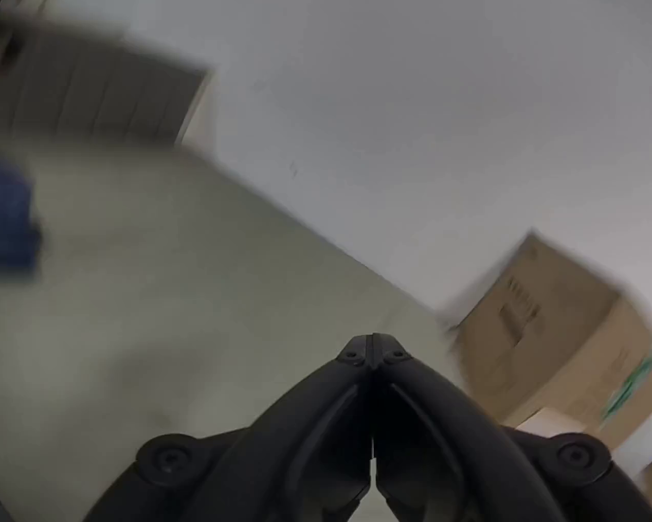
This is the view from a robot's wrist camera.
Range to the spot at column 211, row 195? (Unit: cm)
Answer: around 88.5 centimeters
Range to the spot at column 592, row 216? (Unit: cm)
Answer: around 84.5 centimeters
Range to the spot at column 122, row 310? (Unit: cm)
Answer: around 39.0 centimeters
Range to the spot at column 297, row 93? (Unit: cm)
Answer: around 103.0 centimeters
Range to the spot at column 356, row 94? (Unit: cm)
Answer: around 97.4 centimeters
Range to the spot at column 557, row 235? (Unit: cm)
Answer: around 92.0 centimeters
